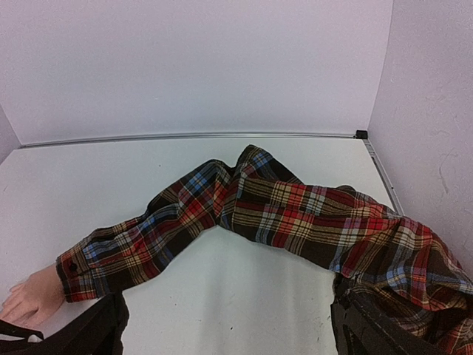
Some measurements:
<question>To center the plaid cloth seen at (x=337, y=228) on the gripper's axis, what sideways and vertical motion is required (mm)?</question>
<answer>129 right / 99 down</answer>
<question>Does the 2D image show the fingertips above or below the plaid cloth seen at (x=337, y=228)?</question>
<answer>below</answer>
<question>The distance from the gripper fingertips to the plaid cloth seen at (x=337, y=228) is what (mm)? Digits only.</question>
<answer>237</answer>
